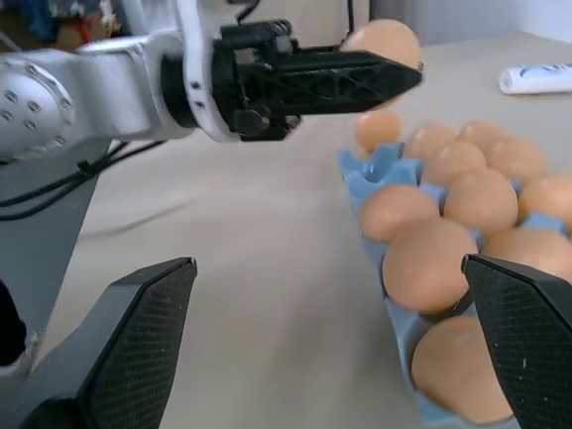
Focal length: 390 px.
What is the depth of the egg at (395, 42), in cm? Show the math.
True size ≈ 3.8 cm
Edges: (355, 31), (421, 49)
Size in pixels = √((421 − 355)² + (49 − 31)²) = 68 px
Distance = focal length × true size ÷ size in pixels = 390 × 3.8 ÷ 68 = 21.8 cm
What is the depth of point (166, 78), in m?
0.221
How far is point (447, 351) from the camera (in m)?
0.151
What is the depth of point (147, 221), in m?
0.322
